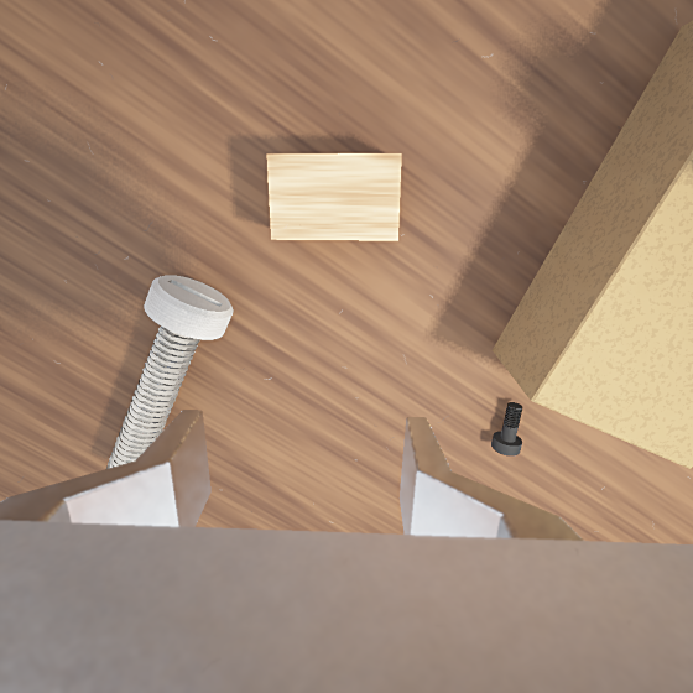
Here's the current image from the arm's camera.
(1) The box at <623, 284> — how far ahead of the fingertips along the approach axis?
Solution: Approximately 7.0 centimetres.
(2) Looking down the gripper's axis, how far ahead of the tips is the bolt at <168, 357>?
Solution: Approximately 10.7 centimetres.
(3) The bolt at <168, 357>: left or right of the hand?
Solution: Left.
(4) Give the end-effector-frame move to the block at <334, 196>, all three parts.
Solution: 0.3 centimetres right, 5.2 centimetres up and 10.1 centimetres forward.
